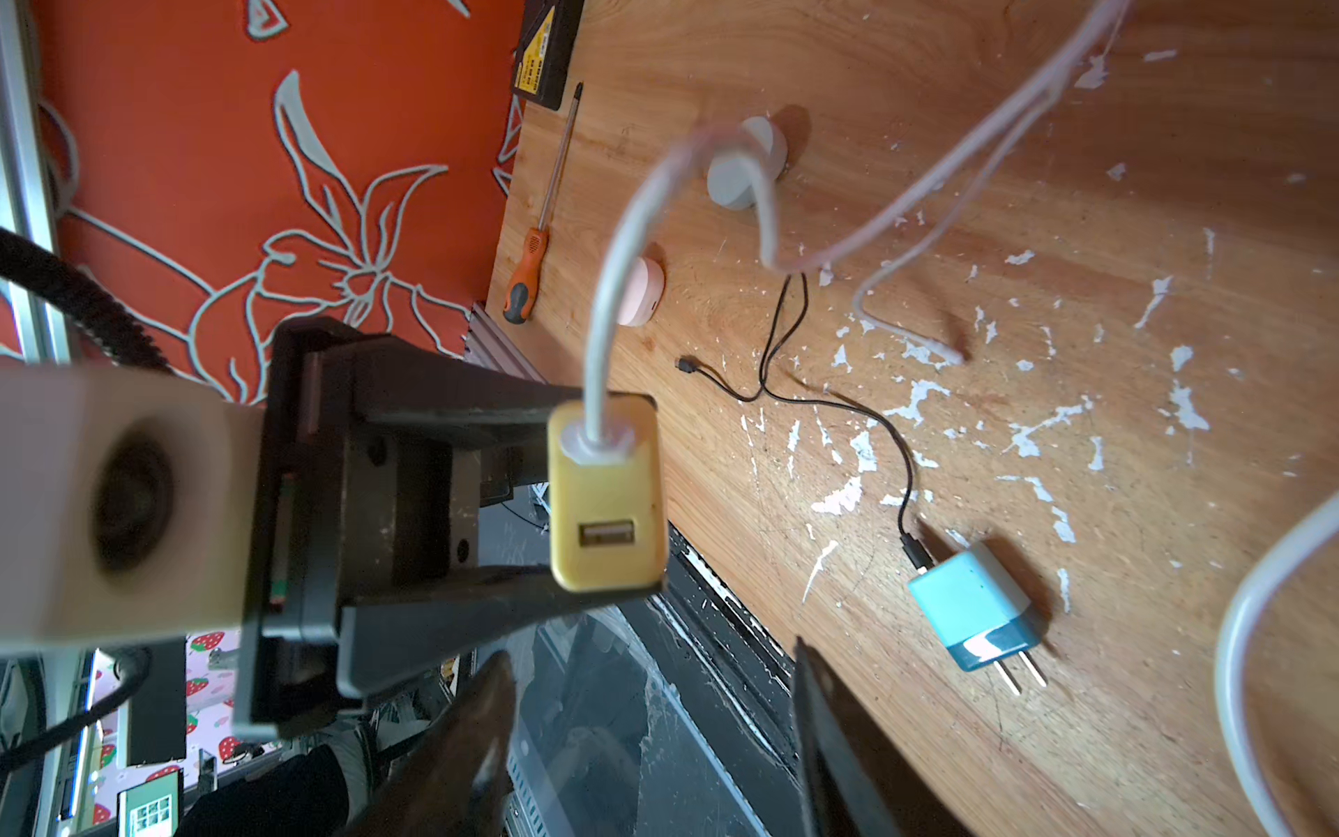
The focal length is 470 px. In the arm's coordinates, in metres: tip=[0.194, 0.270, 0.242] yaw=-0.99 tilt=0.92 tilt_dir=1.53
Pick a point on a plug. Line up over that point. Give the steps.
Plug: at (987, 623)
Going straight down, the gripper lands at: (971, 517)
Offset right in the picture ≈ 0.014 m
Offset up in the picture ≈ -0.041 m
Picture right, in the arm's axes = (cos(yaw), sin(yaw)) = (cos(-0.99), sin(-0.99)) = (0.549, -0.836)
Picture up, in the arm's axes = (-sin(yaw), cos(yaw)) = (0.836, 0.549)
Move = offset right · picture right + offset up · picture up = 0.014 · (0.549, -0.836) + (-0.041) · (0.836, 0.549) = (-0.027, -0.034) m
New position = tip + move = (0.194, 0.270) + (-0.027, -0.034) = (0.167, 0.236) m
Length of the move = √((-0.027)² + (-0.034)²) = 0.043 m
Lined up before the move (within 0.02 m)? 0.043 ≥ 0.02, so no
